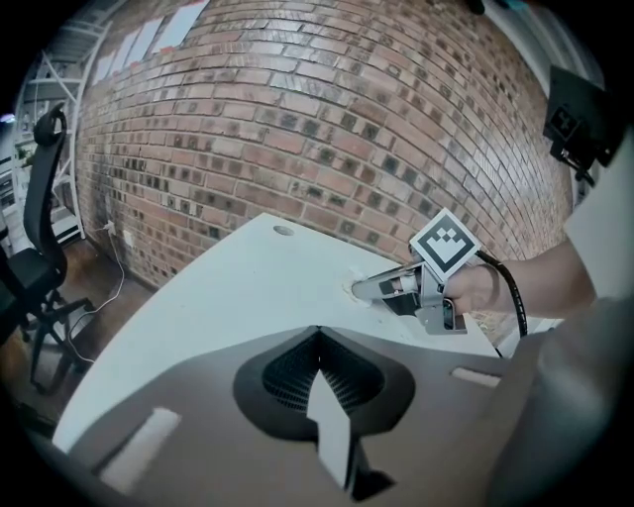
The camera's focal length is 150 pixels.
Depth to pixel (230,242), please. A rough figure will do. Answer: 26 cm
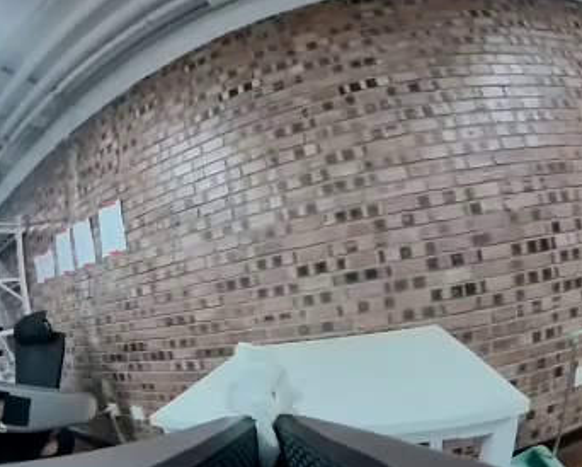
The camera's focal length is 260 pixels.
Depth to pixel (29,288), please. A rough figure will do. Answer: 152 cm
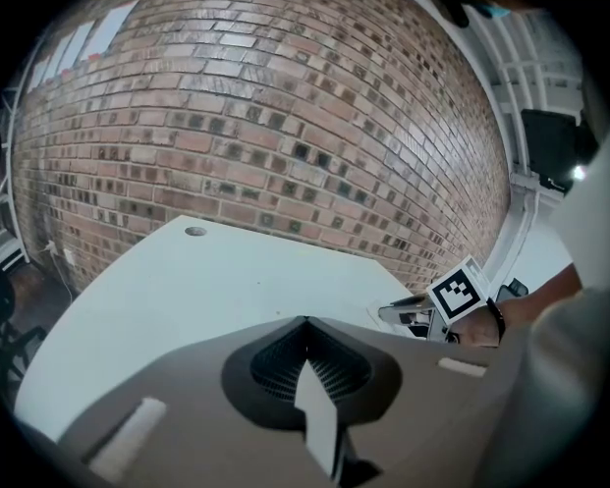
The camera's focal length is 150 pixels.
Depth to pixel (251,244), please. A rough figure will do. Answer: 39 cm
